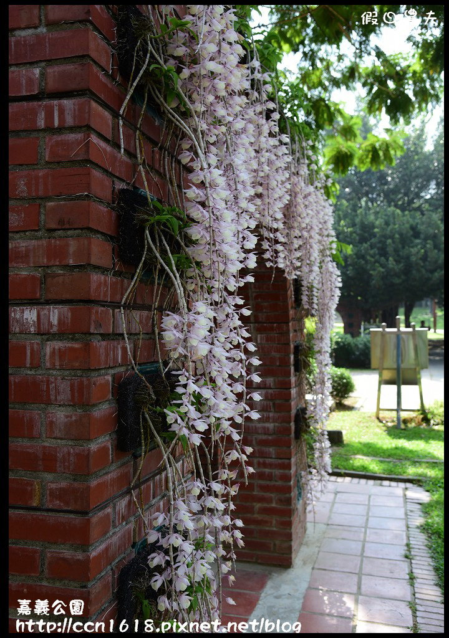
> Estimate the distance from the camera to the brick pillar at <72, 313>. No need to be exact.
approximately 4 ft
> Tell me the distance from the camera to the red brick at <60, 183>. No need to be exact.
approximately 4 ft
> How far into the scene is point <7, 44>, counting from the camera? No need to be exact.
approximately 4 ft
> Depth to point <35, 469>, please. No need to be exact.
approximately 4 ft
